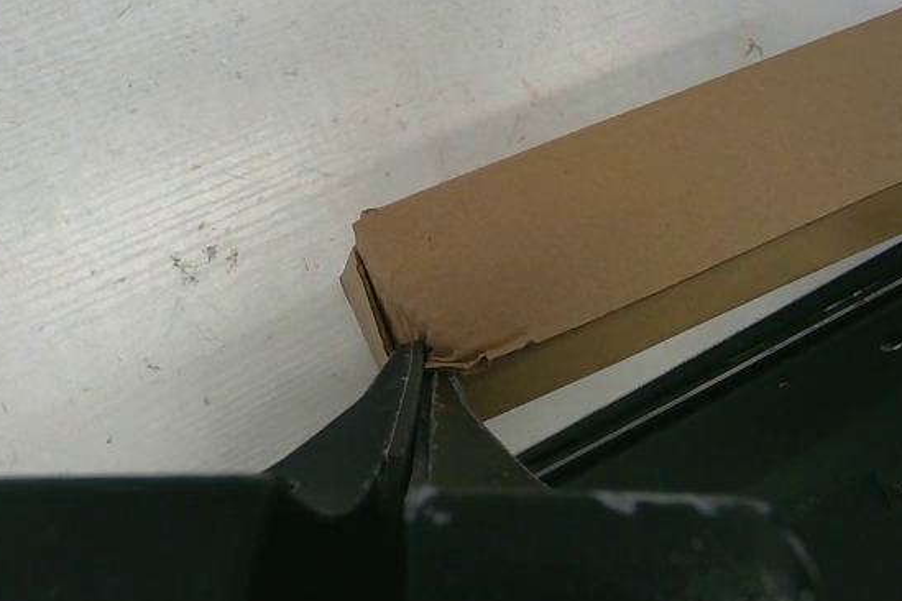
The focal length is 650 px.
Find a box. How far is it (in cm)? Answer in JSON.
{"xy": [538, 268], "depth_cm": 15.8}
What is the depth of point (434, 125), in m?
0.245
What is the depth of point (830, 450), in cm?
28.0
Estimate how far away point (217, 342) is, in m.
0.230
